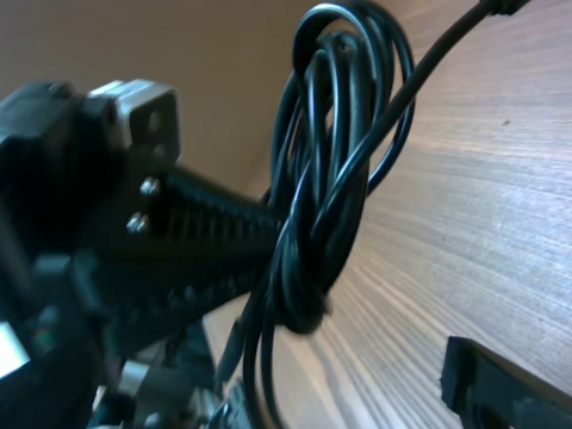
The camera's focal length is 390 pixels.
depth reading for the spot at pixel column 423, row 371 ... 30 cm
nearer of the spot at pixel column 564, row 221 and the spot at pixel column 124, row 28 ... the spot at pixel column 564, row 221
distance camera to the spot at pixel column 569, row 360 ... 22 cm
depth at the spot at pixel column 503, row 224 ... 29 cm
